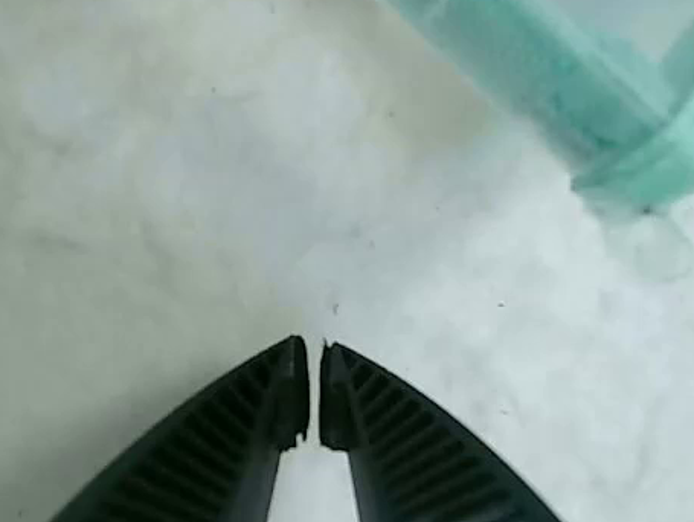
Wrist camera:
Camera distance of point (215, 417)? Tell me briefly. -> Approximately 114 mm.
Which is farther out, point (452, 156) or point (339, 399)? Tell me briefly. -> The more distant is point (452, 156).
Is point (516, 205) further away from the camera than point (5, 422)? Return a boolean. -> true
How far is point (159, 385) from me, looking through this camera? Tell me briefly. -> 156 mm.
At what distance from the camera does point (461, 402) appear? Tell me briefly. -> That's 171 mm.
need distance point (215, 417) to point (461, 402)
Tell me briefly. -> It's about 76 mm.
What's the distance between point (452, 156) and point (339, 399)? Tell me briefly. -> roughly 79 mm
